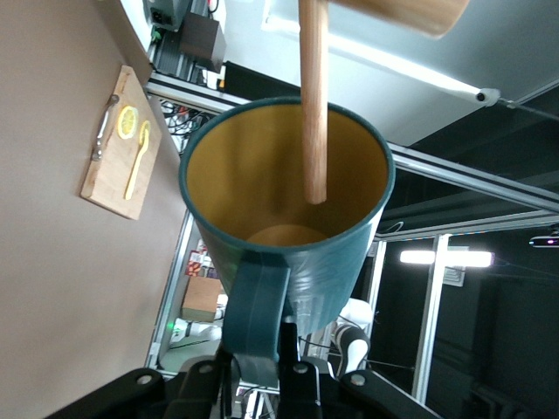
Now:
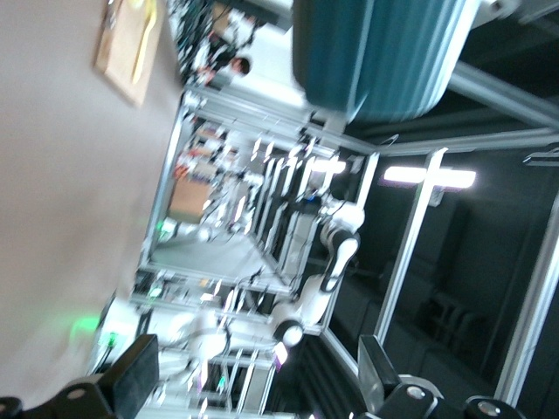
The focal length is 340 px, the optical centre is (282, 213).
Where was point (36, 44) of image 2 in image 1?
[11, 188]
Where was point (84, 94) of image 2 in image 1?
[68, 219]
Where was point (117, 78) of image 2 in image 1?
[105, 199]
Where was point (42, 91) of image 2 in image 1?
[16, 226]
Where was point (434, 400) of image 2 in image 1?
on the gripper
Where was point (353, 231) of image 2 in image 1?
[364, 326]
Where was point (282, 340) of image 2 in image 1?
out of view
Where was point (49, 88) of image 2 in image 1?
[24, 222]
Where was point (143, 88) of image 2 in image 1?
[140, 201]
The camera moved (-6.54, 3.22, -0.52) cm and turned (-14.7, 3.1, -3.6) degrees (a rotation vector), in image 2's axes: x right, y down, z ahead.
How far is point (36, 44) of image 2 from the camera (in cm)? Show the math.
In image 1: (11, 188)
Lens distortion: small
Without the rotation = (11, 188) rotated by (14.7, -3.1, 3.6) degrees = (-34, 73)
Shift in x = -34 − 36 = -70 px
Pixels from centre = -34 − 282 = -316 px
Depth = (focal length × move right − pixels from centre × move ahead) ÷ shift = (340 × (-6.54) − (-316) × (-0.52)) ÷ (-70) = (-2223.6 − 164.32) ÷ (-70) = -2387.92 ÷ (-70) = 34.1 cm
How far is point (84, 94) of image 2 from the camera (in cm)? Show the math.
In image 1: (68, 219)
Lens distortion: small
Without the rotation = (68, 219) rotated by (14.7, -3.1, 3.6) degrees = (36, 113)
Shift in x = 36 − 84 = -48 px
Pixels from centre = 36 − 282 = -246 px
Depth = (focal length × move right − pixels from centre × move ahead) ÷ shift = (340 × (-6.54) − (-246) × (-0.52)) ÷ (-48) = (-2223.6 − 127.92) ÷ (-48) = -2351.52 ÷ (-48) = 49.0 cm
